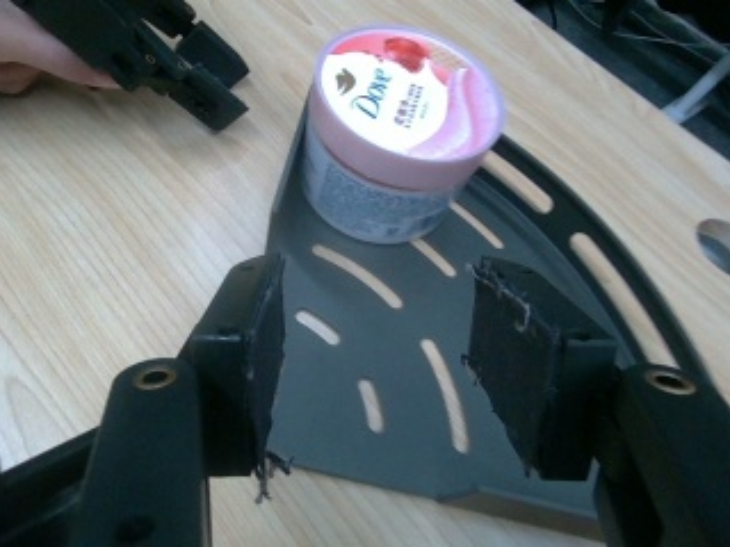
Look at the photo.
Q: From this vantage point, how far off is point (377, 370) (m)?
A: 0.242 m.
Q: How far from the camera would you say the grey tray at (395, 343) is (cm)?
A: It's 25.2 cm away.
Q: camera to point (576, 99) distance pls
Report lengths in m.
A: 0.396 m, roughly.
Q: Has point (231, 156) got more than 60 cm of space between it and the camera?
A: no
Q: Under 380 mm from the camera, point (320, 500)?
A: yes
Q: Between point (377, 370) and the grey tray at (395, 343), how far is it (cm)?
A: I get 1.8 cm.
